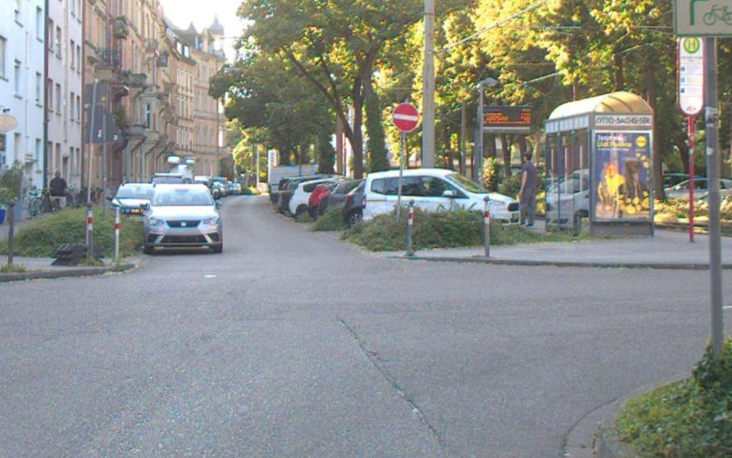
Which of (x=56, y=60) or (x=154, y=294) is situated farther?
(x=56, y=60)

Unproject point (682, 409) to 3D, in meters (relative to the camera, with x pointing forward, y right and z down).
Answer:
(7.82, 1.71, 0.93)

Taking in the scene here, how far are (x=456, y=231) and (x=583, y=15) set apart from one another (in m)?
27.2

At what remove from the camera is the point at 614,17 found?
160 feet

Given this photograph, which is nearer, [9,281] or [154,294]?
[154,294]

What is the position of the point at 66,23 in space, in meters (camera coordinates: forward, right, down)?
(71.85, -15.59, -10.17)

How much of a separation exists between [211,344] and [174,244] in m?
18.2

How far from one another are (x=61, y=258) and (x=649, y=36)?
3398cm

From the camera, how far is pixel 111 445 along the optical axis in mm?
7652

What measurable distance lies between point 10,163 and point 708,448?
47.3 meters

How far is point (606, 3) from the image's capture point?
47555 mm

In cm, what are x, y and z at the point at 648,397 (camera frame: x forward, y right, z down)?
(843, 165, 94)

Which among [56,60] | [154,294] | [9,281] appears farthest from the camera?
[56,60]

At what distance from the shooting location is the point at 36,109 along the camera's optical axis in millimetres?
59383

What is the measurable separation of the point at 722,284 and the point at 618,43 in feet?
137

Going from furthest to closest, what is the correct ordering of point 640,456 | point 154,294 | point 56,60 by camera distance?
point 56,60, point 154,294, point 640,456

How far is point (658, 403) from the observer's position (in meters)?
8.05

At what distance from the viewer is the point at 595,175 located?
30.3 metres

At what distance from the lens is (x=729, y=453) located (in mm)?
7006

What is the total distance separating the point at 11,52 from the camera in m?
52.0

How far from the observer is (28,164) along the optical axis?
5832 centimetres

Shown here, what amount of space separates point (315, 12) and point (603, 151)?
83.0 feet
